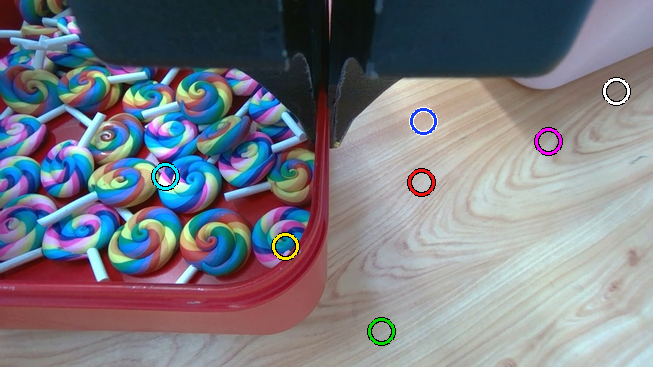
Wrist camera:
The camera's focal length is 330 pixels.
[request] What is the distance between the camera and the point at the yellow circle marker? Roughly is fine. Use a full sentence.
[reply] The estimated depth of the point at the yellow circle marker from the camera is 132 millimetres.
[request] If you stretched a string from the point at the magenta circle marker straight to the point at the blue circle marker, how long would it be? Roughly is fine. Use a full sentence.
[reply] The Euclidean distance from the point at the magenta circle marker to the point at the blue circle marker measures 81 millimetres.
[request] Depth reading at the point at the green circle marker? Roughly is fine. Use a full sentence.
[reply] In camera coordinates, the point at the green circle marker has a depth of 164 millimetres.
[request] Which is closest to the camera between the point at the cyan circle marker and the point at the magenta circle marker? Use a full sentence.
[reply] Weighing the point at the cyan circle marker against the point at the magenta circle marker for camera distance, the nearer is the point at the cyan circle marker.
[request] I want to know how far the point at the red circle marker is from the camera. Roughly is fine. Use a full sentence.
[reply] Looking through the camera, the point at the red circle marker is about 198 millimetres away.
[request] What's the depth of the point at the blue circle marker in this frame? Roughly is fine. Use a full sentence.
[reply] From where the picture was taken, the point at the blue circle marker is about 216 millimetres away.
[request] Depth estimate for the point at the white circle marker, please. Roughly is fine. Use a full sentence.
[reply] In this image, the depth of the point at the white circle marker is roughly 229 millimetres.
